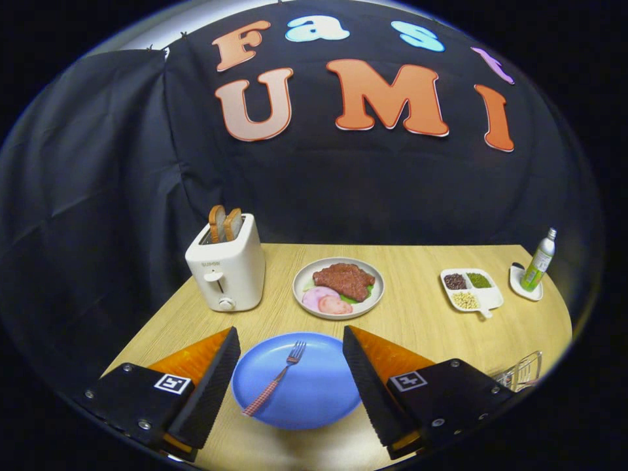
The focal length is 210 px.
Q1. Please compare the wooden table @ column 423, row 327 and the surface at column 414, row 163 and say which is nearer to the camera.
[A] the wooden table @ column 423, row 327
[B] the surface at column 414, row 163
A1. [A] the wooden table @ column 423, row 327

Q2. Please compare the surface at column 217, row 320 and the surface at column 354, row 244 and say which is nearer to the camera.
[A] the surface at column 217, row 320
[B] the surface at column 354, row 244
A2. [A] the surface at column 217, row 320

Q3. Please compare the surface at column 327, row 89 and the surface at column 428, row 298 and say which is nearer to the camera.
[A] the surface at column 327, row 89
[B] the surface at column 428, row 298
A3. [B] the surface at column 428, row 298

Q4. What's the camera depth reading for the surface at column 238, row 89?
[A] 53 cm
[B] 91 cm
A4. [A] 53 cm

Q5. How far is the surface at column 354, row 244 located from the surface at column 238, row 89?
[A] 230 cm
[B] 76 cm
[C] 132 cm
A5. [B] 76 cm

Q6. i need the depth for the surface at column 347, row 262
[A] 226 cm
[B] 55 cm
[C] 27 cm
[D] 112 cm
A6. [B] 55 cm

